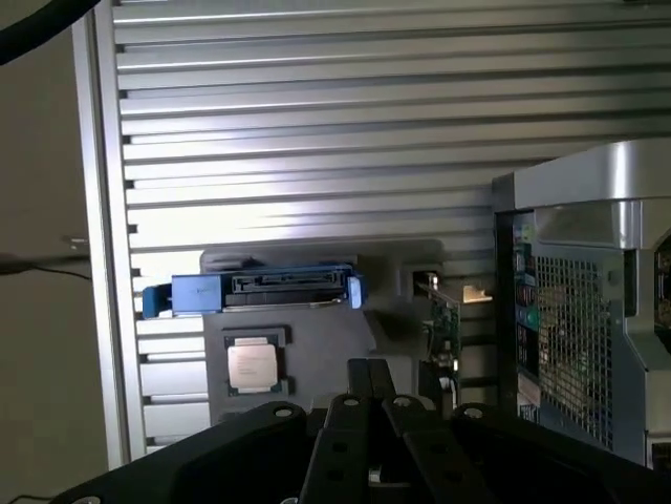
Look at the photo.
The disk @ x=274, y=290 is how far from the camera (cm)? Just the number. 22.0
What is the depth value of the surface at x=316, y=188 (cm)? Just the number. 37.4
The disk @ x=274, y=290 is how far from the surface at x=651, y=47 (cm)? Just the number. 40.7
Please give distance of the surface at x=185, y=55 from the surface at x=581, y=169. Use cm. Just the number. 33.4
